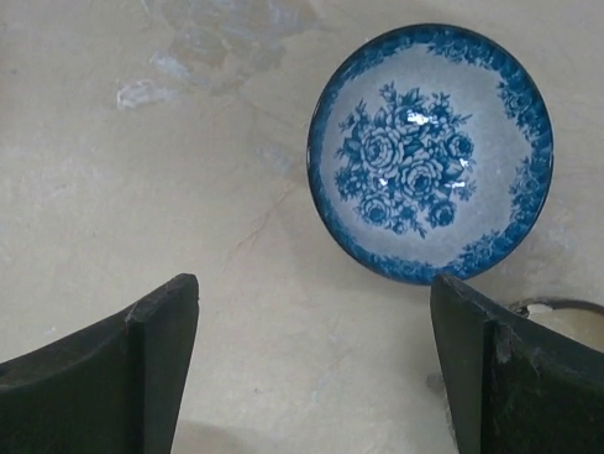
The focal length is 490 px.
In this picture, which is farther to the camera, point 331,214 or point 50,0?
point 50,0

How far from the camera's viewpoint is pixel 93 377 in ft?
0.265

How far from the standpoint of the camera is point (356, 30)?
267 mm

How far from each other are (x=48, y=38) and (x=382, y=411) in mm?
273

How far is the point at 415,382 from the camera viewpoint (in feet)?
0.940

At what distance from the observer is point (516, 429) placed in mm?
84

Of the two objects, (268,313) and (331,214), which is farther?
(268,313)

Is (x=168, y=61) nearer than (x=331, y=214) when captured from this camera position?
No

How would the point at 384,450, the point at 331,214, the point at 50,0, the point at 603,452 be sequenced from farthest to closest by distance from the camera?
1. the point at 384,450
2. the point at 50,0
3. the point at 331,214
4. the point at 603,452

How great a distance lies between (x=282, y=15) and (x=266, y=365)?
0.633 feet

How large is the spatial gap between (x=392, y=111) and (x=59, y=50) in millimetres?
175

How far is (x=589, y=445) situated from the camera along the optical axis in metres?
0.061

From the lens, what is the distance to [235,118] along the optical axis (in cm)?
26.3

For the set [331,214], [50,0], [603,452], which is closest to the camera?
[603,452]

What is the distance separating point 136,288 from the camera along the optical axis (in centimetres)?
26.4

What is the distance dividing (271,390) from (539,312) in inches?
5.91

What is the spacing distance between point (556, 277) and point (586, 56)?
0.134 meters

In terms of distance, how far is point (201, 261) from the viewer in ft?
0.876

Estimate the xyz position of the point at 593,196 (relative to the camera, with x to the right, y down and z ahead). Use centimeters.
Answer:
(18.0, -1.9, 29.1)

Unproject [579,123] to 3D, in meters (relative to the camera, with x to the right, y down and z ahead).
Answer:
(0.168, -0.063, 0.286)

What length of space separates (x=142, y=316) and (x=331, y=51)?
0.204 metres

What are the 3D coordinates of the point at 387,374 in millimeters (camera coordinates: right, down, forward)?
(50, 87, 284)

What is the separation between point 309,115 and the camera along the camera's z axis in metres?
0.268
